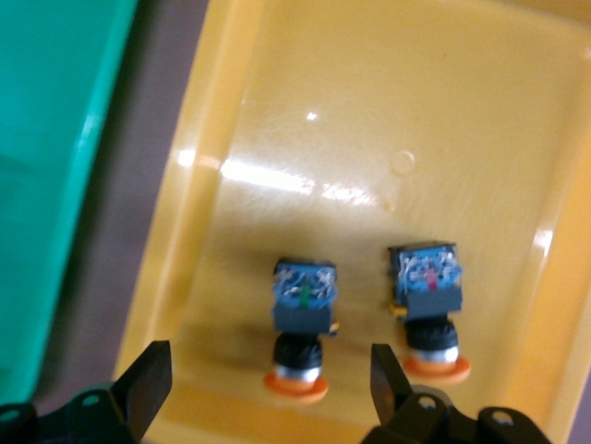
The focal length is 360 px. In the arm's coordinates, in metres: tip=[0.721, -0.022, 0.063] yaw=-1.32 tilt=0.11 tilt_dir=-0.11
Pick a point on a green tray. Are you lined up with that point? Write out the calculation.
Green tray: pixel (62, 46)
Where the gripper would land: (275, 327)
Offset right in the image ≈ -0.127 m
Offset up in the image ≈ 0.170 m
Image right, in the arm's axes = (cos(yaw), sin(yaw)) = (cos(-1.32), sin(-1.32)) = (0.248, -0.969)
Image up, in the arm's axes = (-sin(yaw), cos(yaw)) = (0.969, 0.248)
Move = offset right × image right + offset up × image up = -0.127 × (0.248, -0.969) + 0.170 × (0.969, 0.248) = (0.133, 0.165) m
New position = tip + move = (0.721, -0.022) + (0.133, 0.165) = (0.854, 0.143) m
Distance to move = √(0.133² + 0.165²) = 0.212 m
Lined up (within 0.02 m)? 0.212 ≥ 0.02, so no
